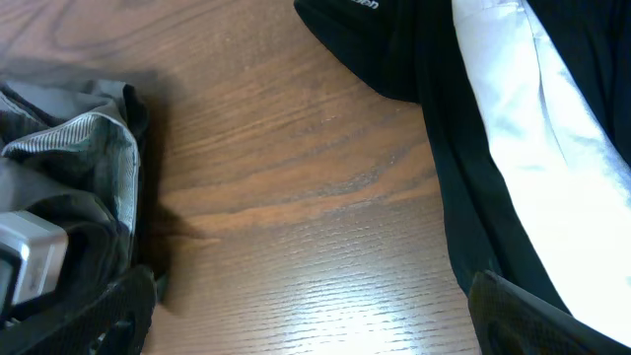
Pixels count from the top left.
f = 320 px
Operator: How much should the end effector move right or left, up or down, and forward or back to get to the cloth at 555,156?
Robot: 5.5 in right, then 0.2 in up, then 4.0 in forward
